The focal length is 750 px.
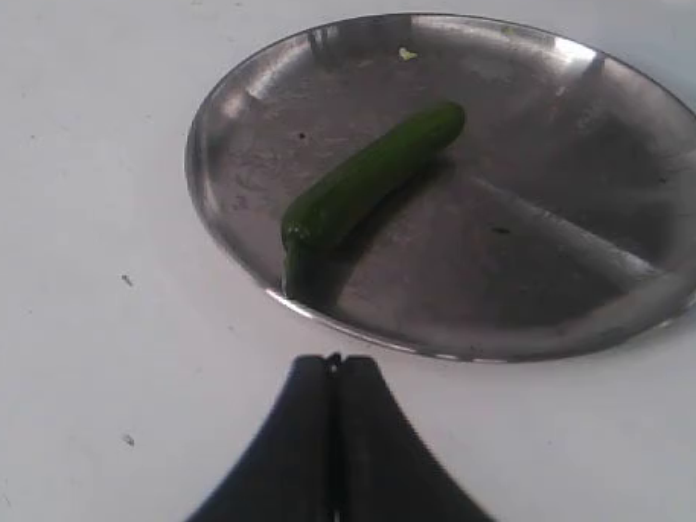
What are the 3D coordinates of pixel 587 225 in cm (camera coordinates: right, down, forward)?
(10.3, -1.5, 32.7)

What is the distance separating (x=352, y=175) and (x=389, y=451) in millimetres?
227

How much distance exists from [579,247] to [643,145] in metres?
0.09

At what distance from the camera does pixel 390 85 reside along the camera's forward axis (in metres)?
0.41

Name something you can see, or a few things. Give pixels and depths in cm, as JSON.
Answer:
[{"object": "vegetable", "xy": [370, 177], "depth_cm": 31.4}, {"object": "plate", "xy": [599, 261], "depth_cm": 31.2}]

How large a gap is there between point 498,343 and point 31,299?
0.18 m

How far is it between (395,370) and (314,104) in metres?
0.17

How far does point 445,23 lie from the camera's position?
43.8cm

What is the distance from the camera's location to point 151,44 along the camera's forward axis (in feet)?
1.44

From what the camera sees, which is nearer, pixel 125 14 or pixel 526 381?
pixel 526 381

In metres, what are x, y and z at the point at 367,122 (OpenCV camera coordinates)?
(0.010, -0.071, 0.380)

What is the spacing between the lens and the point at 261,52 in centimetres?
40.2

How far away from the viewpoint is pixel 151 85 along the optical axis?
0.41 meters

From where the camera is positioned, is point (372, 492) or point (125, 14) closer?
point (372, 492)

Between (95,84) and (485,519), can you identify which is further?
(95,84)

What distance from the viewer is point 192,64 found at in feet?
1.39

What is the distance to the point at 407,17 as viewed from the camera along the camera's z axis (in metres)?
0.44

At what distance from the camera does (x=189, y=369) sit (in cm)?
26.6
